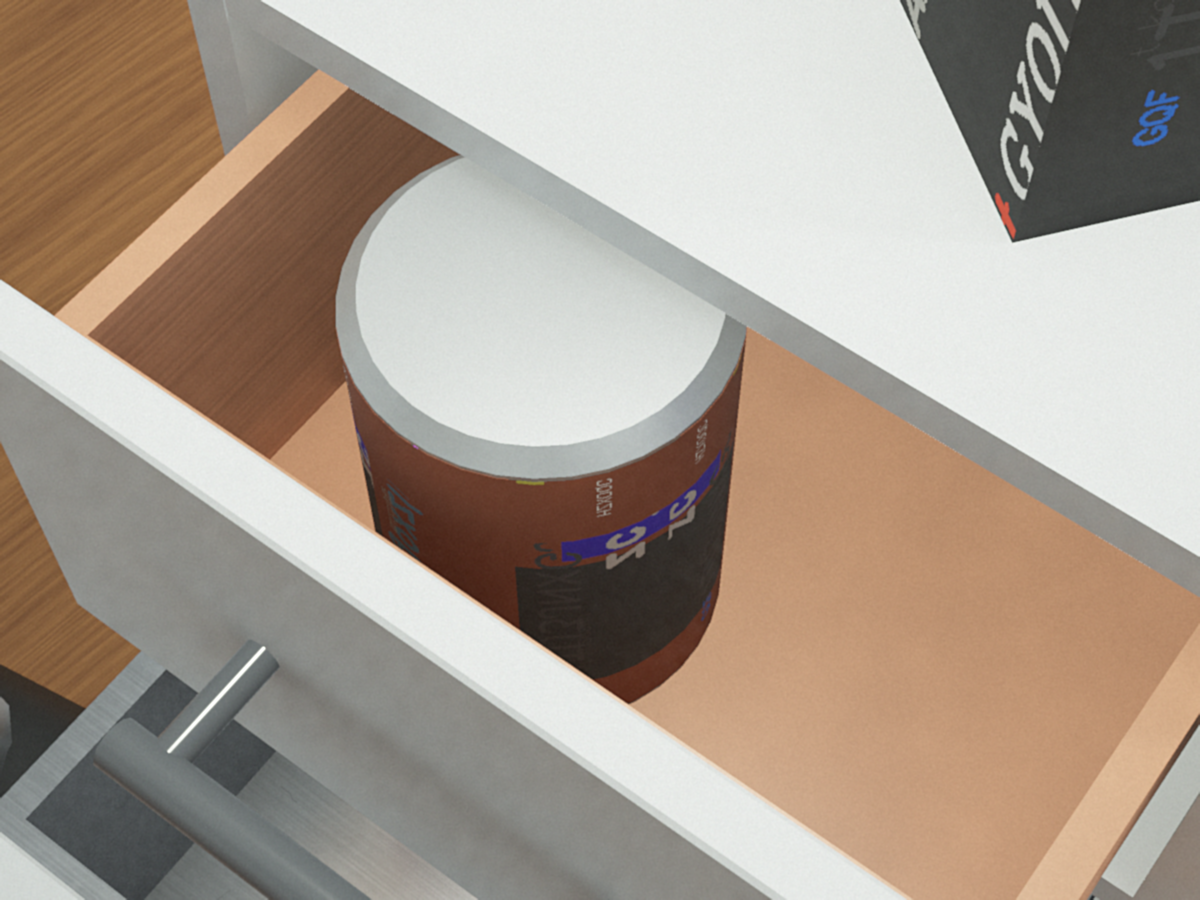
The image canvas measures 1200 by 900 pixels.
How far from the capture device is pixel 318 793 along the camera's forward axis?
0.570 meters

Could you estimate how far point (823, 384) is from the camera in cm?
48.9

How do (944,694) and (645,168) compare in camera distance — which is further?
(944,694)

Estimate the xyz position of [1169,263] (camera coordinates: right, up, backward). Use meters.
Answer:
(0.097, 0.032, -0.355)

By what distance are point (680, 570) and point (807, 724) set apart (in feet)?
0.198

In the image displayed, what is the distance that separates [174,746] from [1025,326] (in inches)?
6.67

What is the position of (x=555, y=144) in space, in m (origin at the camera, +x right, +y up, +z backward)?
(-0.008, 0.054, -0.368)

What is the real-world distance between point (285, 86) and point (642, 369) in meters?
0.117

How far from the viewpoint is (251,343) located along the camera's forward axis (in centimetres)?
44.2

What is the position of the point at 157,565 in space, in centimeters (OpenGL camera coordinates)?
(-8.4, -2.2, -39.4)

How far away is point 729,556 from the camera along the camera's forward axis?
465 mm

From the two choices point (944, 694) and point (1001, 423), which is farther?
point (944, 694)

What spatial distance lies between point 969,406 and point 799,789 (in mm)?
126

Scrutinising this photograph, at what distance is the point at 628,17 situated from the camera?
1.259ft

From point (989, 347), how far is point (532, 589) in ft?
0.322

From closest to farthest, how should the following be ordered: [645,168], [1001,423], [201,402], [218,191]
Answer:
[1001,423], [645,168], [218,191], [201,402]

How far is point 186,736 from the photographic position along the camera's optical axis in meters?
0.380

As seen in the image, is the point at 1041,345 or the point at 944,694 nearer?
the point at 1041,345

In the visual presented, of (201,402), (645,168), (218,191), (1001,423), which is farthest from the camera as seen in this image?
(201,402)

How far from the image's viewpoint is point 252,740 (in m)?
0.559

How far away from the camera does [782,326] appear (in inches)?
13.93

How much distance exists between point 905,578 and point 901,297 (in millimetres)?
125

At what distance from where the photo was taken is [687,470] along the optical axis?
37.2 cm
